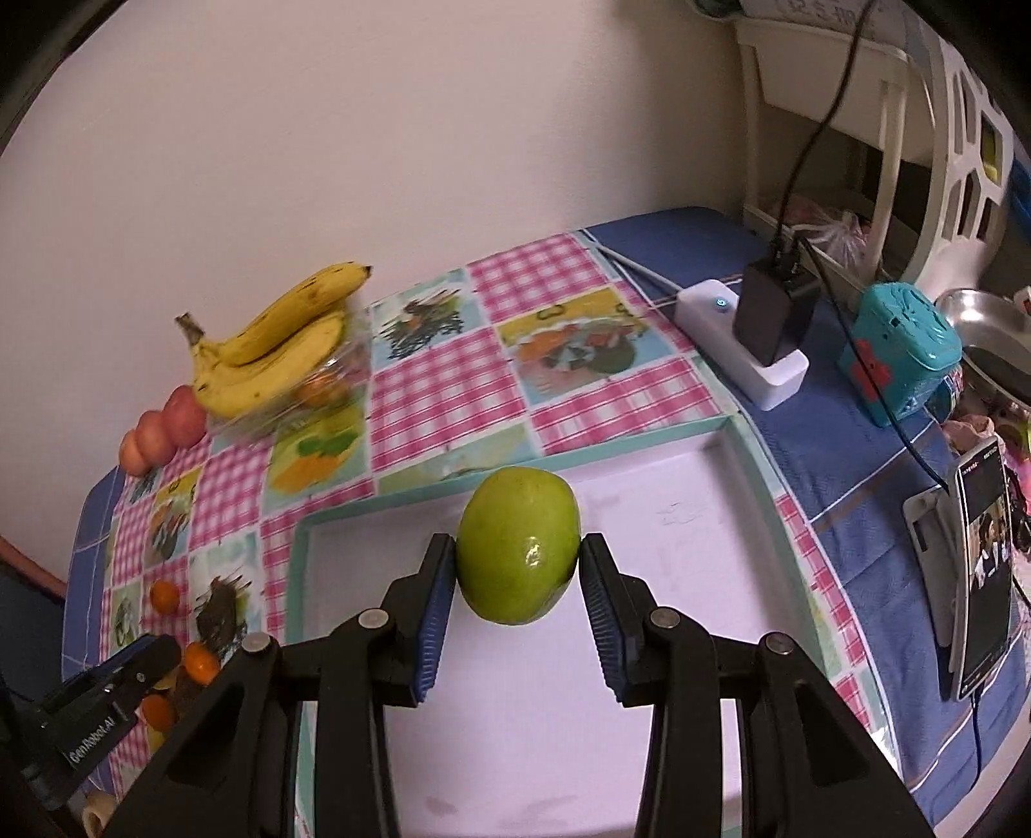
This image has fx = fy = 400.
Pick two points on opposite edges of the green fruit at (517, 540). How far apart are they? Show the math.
Real size ~ 4.7 cm
Edge pixels: (504, 623), (530, 468)
Apparent size = sqrt((530 - 504)**2 + (623 - 468)**2) = 157 px
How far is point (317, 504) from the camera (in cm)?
27.6
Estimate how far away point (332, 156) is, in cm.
28.8
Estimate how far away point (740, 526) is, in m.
0.199
